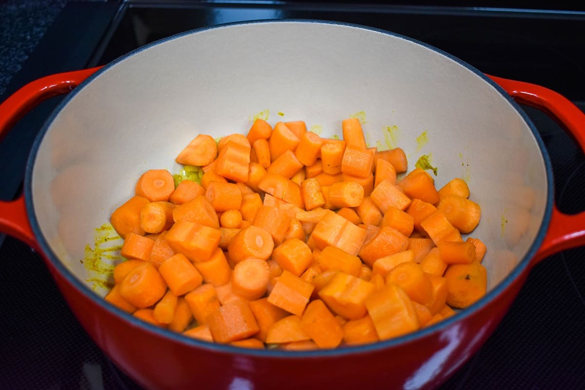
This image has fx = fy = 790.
Q: the orange carrot @ 347,295 how wide
a: 2.4 cm
b: 4.9 cm
c: 1.2 cm
A: a
Q: Compute the depth of the orange carrot @ 347,295 in camera coordinates.
a: 41.7 cm
b: 25.5 cm
A: a
Q: Report the longest visible dimension of the carrot pile @ 295,241.
a: 11.7 cm
b: 21.8 cm
A: b
Q: Tell me: the carrot pile @ 295,241 or the pot rim @ 286,354, which is nearer the camera?
a: the carrot pile
b: the pot rim
A: b
